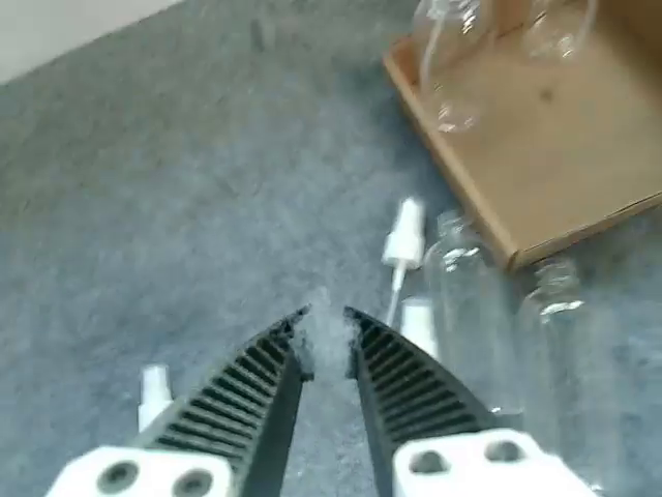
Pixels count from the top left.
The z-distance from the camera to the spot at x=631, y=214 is twenty-six centimetres.
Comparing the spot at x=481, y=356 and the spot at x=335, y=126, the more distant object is the spot at x=335, y=126.
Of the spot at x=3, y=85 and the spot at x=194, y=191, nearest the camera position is the spot at x=194, y=191.
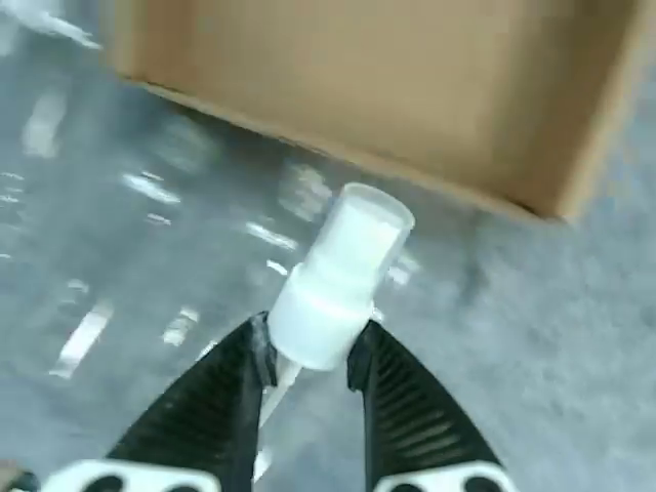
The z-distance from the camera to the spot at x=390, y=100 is eighteen centimetres.
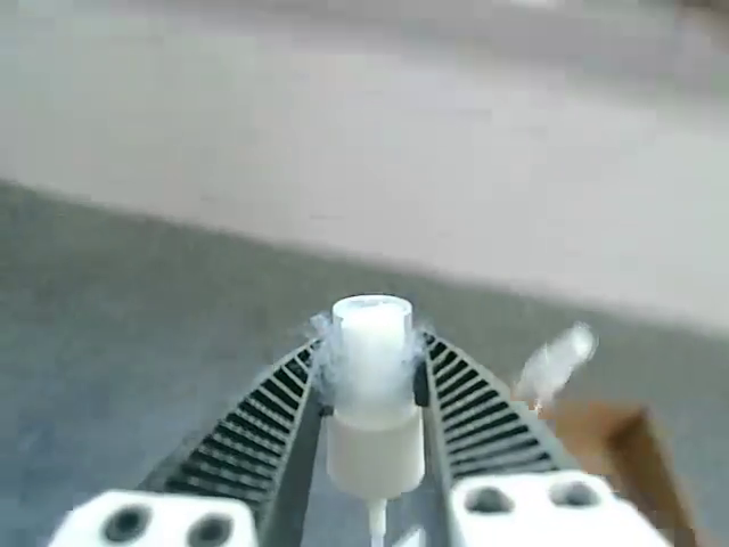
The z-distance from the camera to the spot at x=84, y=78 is forty-seven centimetres.
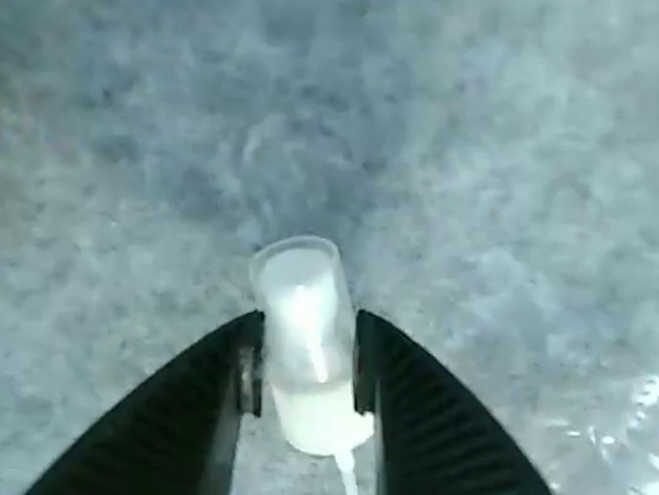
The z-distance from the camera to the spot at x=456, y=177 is twelve centimetres.
